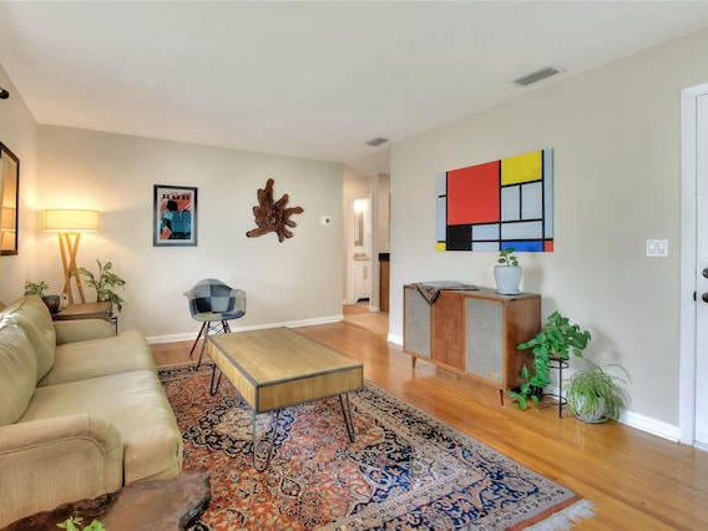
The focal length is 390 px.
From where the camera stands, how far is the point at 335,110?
358 centimetres

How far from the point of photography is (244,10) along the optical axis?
208cm

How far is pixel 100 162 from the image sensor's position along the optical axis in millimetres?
4229

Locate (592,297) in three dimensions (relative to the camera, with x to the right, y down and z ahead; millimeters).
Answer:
(1692, 226, 2804)

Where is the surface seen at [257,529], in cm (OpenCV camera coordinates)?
(-40, 108, 159)

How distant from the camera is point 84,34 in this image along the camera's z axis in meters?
2.29

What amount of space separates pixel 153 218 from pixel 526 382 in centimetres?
421

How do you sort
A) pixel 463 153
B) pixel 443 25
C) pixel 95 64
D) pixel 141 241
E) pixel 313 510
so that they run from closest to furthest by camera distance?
pixel 313 510 → pixel 443 25 → pixel 95 64 → pixel 463 153 → pixel 141 241

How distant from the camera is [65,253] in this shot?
159 inches

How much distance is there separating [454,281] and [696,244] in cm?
184

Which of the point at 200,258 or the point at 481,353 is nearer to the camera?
the point at 481,353

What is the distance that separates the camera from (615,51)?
255 centimetres

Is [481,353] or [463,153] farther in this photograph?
[463,153]

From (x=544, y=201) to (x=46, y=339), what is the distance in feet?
11.5

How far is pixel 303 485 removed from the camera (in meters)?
1.89

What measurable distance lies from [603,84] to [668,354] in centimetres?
183

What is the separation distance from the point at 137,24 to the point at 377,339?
3842 millimetres

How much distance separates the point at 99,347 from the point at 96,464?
62.1 inches

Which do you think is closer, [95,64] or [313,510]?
[313,510]

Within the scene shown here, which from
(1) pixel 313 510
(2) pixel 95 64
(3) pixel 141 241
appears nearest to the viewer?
(1) pixel 313 510

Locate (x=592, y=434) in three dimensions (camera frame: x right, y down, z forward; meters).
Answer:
(1.48, 1.05, 2.46)

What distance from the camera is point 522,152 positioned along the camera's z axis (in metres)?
3.24

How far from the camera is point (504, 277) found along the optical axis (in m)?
3.06
